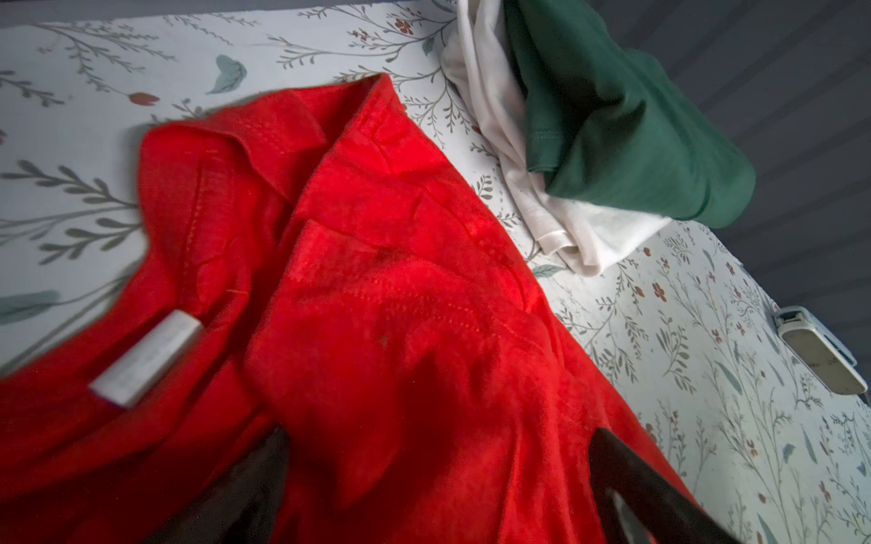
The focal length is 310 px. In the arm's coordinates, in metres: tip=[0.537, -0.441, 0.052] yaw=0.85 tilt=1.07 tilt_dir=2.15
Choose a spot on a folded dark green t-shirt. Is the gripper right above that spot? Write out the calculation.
Folded dark green t-shirt: at (627, 141)
Going straight down, the gripper lands at: (399, 452)
Offset right in the picture ≈ 0.095 m
Offset up in the picture ≈ 0.134 m
Picture right, in the arm's axes = (cos(yaw), sin(yaw)) = (cos(0.85), sin(0.85)) = (0.660, 0.751)
Picture up, in the arm's axes = (-sin(yaw), cos(yaw)) = (-0.751, 0.660)
Move = offset right × picture right + offset up × picture up = 0.095 × (0.660, 0.751) + 0.134 × (-0.751, 0.660) = (-0.038, 0.160) m
Goal = tip + move = (0.537, -0.441) + (-0.038, 0.160) = (0.499, -0.281) m
Length of the move = √((-0.038)² + 0.160²) = 0.164 m
Lined up (within 0.02 m)? 0.164 ≥ 0.02, so no
